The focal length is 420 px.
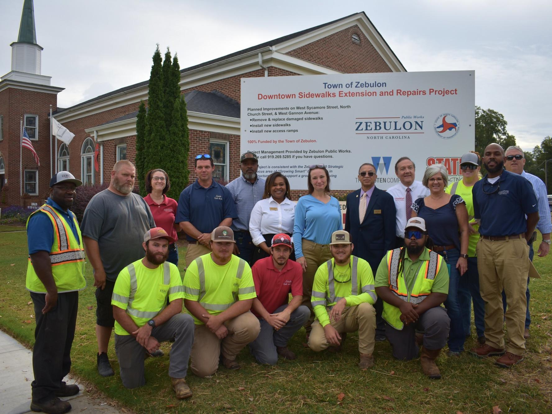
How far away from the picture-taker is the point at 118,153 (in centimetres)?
2046

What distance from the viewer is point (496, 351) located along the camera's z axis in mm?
4585

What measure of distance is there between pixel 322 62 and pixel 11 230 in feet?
51.6

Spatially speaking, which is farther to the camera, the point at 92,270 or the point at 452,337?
the point at 92,270

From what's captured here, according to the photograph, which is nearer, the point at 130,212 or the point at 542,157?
the point at 130,212

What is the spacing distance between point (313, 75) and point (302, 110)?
53 centimetres

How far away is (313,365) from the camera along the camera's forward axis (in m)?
4.42

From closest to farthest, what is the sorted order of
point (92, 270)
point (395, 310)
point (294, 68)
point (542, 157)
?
point (395, 310), point (92, 270), point (294, 68), point (542, 157)

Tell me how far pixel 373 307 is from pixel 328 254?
2.58 feet

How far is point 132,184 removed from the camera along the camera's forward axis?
4314 millimetres

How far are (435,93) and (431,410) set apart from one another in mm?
4380

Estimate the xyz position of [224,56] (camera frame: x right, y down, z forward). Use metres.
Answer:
(-2.76, -8.08, 22.80)

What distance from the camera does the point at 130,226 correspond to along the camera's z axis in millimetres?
4216

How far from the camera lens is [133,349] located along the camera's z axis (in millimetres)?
3890

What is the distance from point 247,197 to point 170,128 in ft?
32.1

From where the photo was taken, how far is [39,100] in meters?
29.9

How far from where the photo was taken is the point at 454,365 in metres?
4.36

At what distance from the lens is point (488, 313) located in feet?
15.1

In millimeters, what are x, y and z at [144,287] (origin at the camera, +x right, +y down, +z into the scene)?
(-1216, 743, 3909)

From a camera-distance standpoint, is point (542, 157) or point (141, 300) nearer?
point (141, 300)

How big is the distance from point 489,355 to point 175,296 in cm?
336

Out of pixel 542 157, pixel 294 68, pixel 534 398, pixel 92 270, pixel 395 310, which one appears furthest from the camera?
pixel 542 157

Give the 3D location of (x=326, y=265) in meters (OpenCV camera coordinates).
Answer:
(0.54, 0.64, 4.64)
